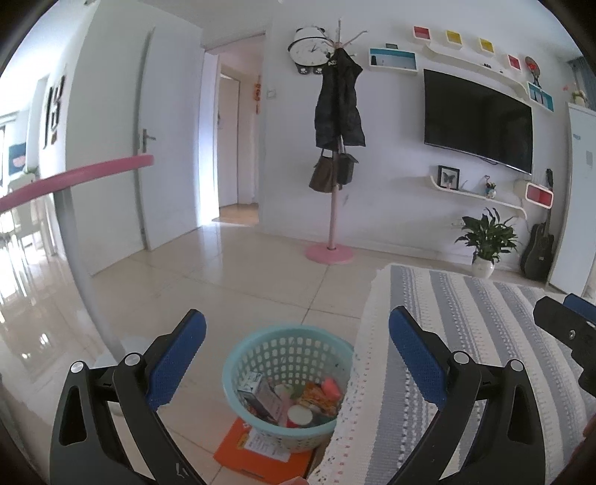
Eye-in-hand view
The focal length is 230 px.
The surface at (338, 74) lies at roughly 110.0 cm from the camera.
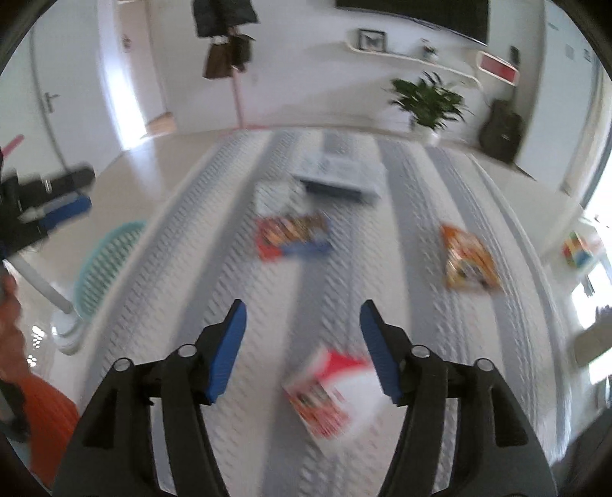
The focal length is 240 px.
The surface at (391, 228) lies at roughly 31.5 cm from the camera.
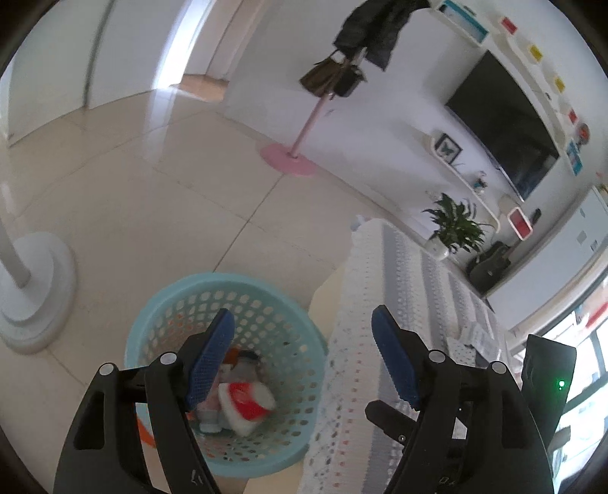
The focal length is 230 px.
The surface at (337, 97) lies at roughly 129.1 cm from the camera.
